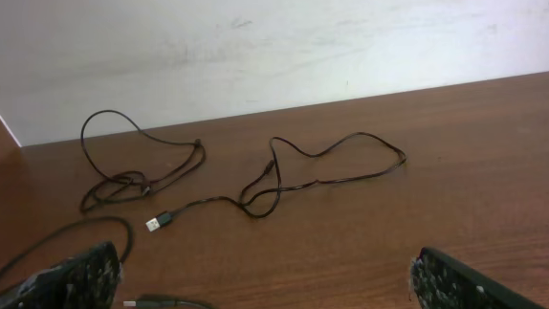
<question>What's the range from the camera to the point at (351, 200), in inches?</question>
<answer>14.4 in</answer>
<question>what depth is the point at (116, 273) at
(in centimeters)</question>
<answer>9.4 cm</answer>
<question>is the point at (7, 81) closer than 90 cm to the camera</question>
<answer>Yep</answer>
